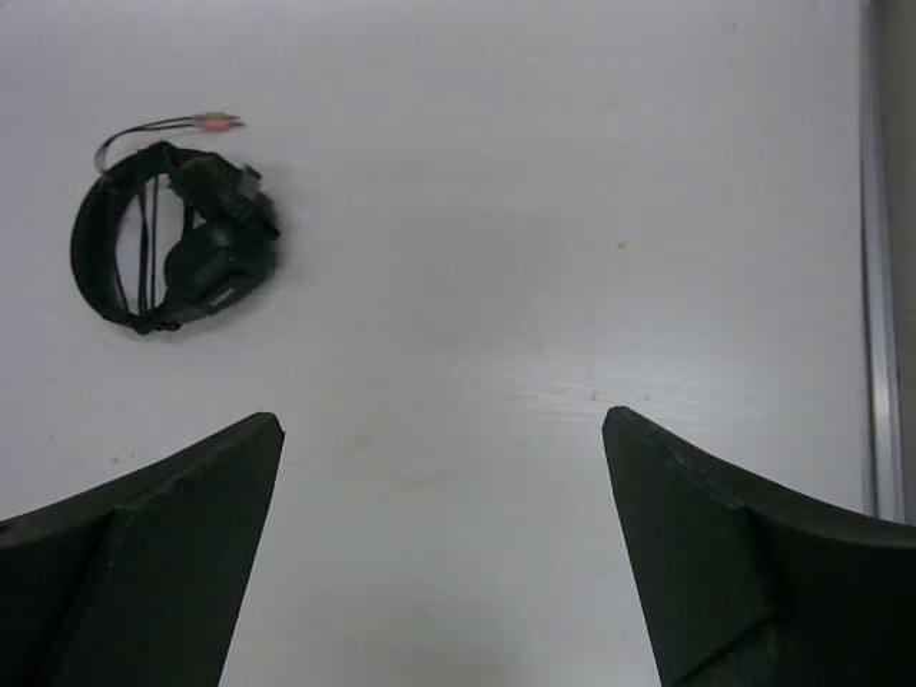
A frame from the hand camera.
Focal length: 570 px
**How far ahead of the fingertips, along the approach axis, is the black over-ear headphones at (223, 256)?
a: 3.1 centimetres
b: 6.3 centimetres
c: 25.3 centimetres
d: 12.6 centimetres**
c

**how far left or right do the fingers have to go to be in line with the black over-ear headphones
a: left by 17.6 centimetres
b: right by 17.6 centimetres**
a

